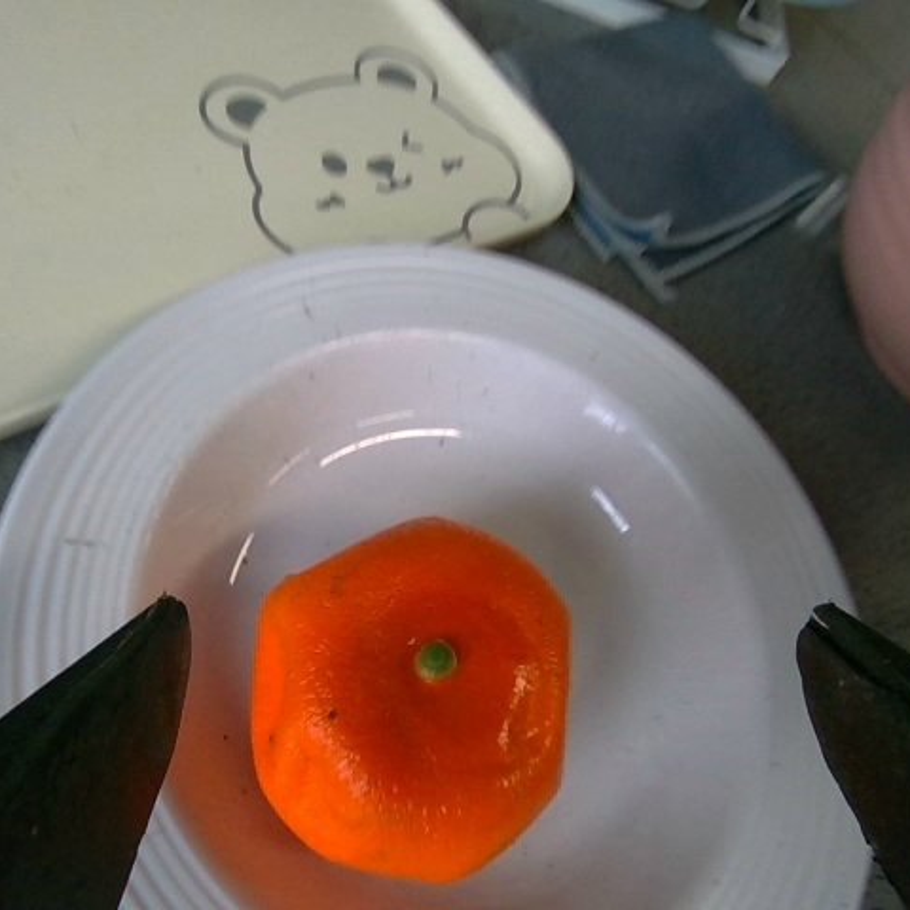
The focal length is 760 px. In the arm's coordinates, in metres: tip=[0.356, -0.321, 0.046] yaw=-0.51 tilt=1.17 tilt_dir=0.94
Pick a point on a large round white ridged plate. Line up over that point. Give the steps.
Large round white ridged plate: at (63, 550)
Going straight down, the gripper lands at: (393, 722)
Error right in the picture ≈ -0.067 m
Error up in the picture ≈ 0.034 m
Picture right, in the arm's axes = (cos(yaw), sin(yaw)) = (cos(-0.51), sin(-0.51)) = (0.873, -0.488)
Picture up, in the arm's axes = (-sin(yaw), cos(yaw)) = (0.488, 0.873)
Move = error right * picture right + error up * picture up = -0.067 * (0.873, -0.488) + 0.034 * (0.488, 0.873) = (-0.042, 0.062) m
New position = tip + move = (0.356, -0.321) + (-0.042, 0.062) = (0.314, -0.259) m
Length of the move = sqrt((-0.042)^2 + 0.062^2) = 0.075 m
Lined up before the move (within 0.02 m)? 0.075 >= 0.02, so no
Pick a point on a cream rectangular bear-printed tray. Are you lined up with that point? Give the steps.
Cream rectangular bear-printed tray: at (44, 190)
Going straight down, the gripper lands at: (393, 722)
Error right in the picture ≈ -0.110 m
Error up in the picture ≈ 0.165 m
Picture right, in the arm's axes = (cos(yaw), sin(yaw)) = (cos(-0.51), sin(-0.51)) = (0.873, -0.488)
Picture up, in the arm's axes = (-sin(yaw), cos(yaw)) = (0.488, 0.873)
Move = error right * picture right + error up * picture up = -0.110 * (0.873, -0.488) + 0.165 * (0.488, 0.873) = (-0.016, 0.198) m
New position = tip + move = (0.356, -0.321) + (-0.016, 0.198) = (0.340, -0.123) m
Length of the move = sqrt((-0.016)^2 + 0.198^2) = 0.199 m
Lined up (within 0.02 m)? 0.199 >= 0.02, so no
